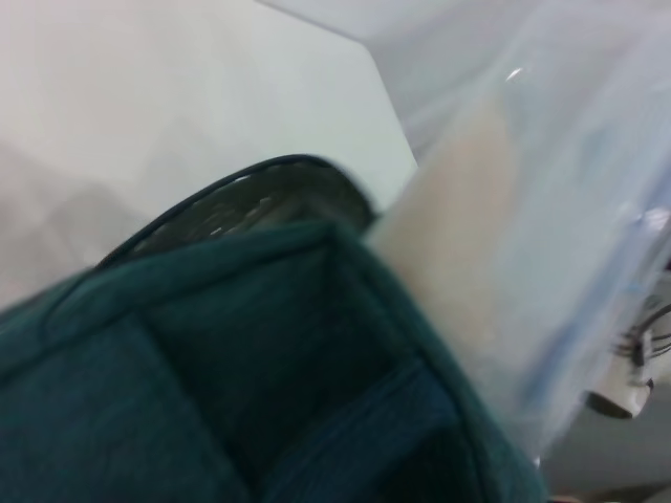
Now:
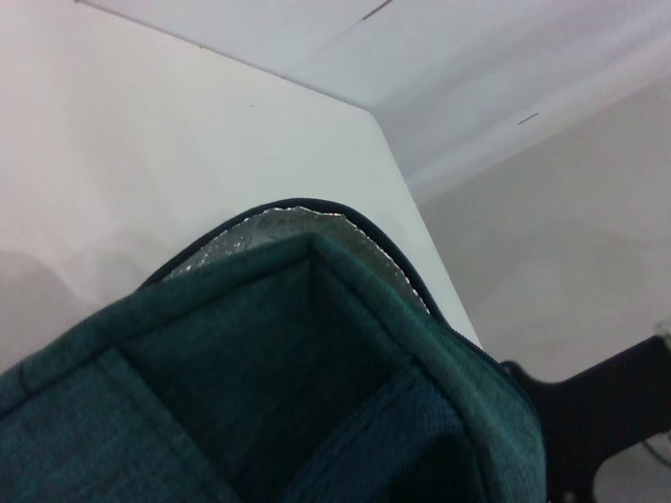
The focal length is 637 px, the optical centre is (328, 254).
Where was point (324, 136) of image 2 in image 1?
[311, 69]
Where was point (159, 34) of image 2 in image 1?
out of view
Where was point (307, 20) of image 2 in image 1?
out of view
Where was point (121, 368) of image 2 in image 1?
moved
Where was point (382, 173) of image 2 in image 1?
[373, 110]
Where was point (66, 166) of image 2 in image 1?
[21, 93]
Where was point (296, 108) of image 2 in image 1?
[281, 38]
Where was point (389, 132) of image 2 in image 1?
[384, 67]
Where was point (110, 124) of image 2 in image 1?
[71, 50]
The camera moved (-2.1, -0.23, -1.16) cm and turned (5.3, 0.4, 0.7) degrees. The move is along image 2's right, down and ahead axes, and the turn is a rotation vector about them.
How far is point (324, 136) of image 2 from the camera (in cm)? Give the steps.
In image 1: (311, 69)
Lens distortion: small
With the camera's turn undone = (311, 69) rotated by (-5.3, -0.4, -0.7) degrees = (305, 132)
Shift in x = 305 - 324 = -19 px
Pixels from centre = 305 - 328 = -23 px
Depth = (focal length * move right - pixels from centre * move ahead) / shift = (637 * (-2.1) - (-23) * (-1.16)) / (-19) = (-1337.7 - 26.68) / (-19) = -1364.38 / (-19) = 71.8 cm
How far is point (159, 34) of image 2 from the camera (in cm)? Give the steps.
In image 1: out of view, so can't triangulate
Depth by eye ≈ 51.4 cm
